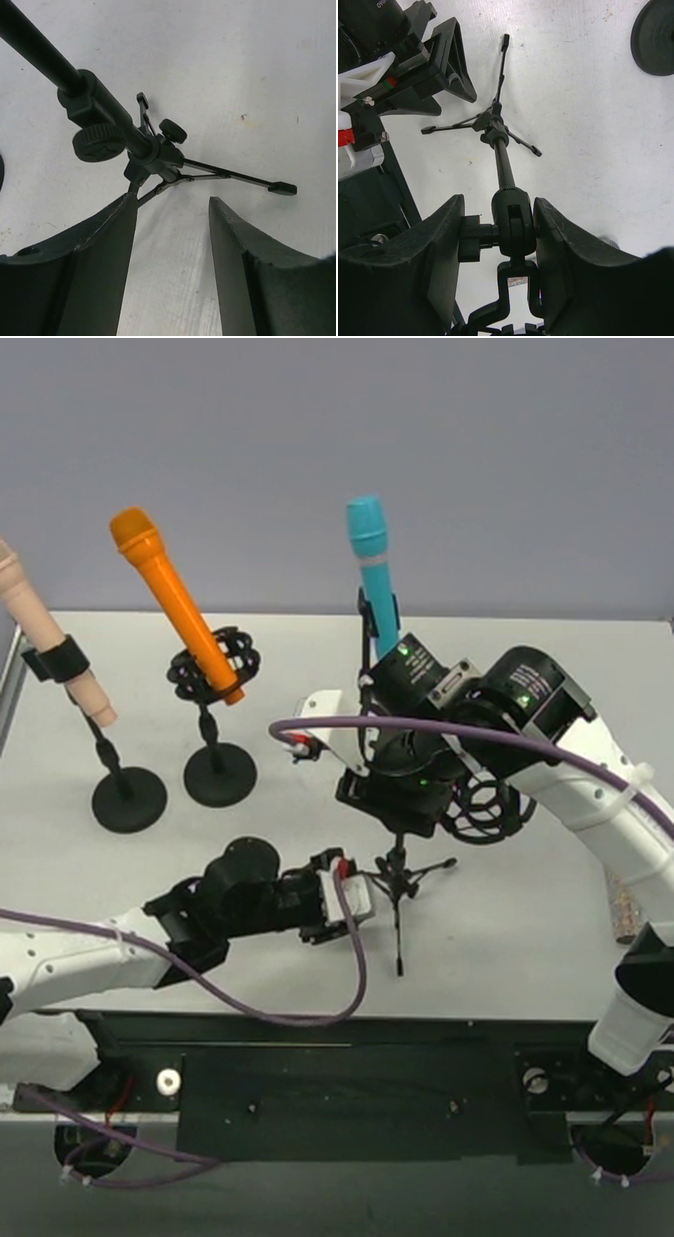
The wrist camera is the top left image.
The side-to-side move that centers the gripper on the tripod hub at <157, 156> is 1.0 cm to the left.
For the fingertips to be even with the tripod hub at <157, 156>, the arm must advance 3.8 cm.
